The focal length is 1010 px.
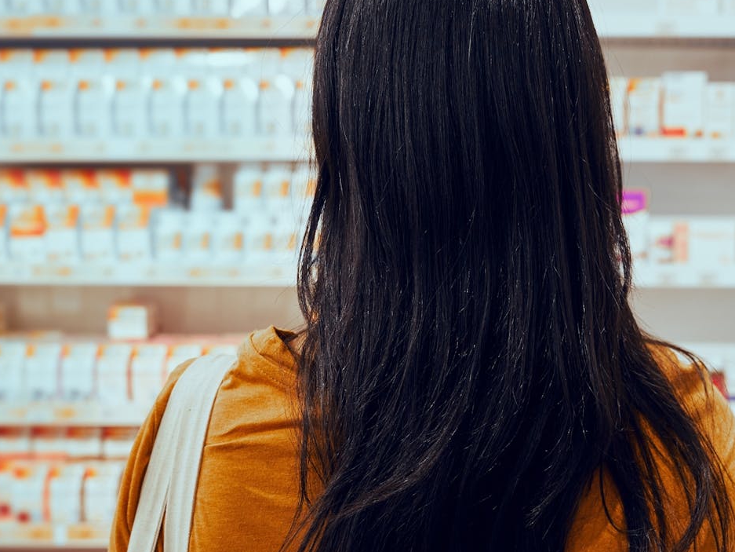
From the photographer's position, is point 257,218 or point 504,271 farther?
point 257,218

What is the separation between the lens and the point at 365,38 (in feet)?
2.68

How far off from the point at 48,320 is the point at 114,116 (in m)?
0.79

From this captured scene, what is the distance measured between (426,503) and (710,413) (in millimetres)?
274

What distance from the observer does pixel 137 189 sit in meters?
2.82

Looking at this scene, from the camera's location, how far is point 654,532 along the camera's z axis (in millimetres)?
828

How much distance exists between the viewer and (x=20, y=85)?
9.06ft

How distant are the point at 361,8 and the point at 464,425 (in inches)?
13.7

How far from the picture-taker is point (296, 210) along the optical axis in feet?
8.68

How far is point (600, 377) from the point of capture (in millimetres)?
807

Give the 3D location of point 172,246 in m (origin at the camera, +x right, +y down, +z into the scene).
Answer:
(-0.51, -0.08, 2.74)

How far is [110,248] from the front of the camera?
2.77 metres

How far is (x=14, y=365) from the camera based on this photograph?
2817 millimetres

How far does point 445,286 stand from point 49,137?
7.08ft

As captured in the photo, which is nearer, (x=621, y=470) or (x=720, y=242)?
(x=621, y=470)

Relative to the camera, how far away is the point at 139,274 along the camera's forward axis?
2.71m

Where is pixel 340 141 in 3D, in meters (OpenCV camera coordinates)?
(-0.02, -0.11, 0.84)

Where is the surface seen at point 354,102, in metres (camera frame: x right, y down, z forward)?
(-0.01, -0.14, 0.82)

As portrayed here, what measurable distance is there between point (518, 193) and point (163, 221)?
2059 millimetres

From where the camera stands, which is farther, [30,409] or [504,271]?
[30,409]

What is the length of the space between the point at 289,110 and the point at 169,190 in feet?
1.44
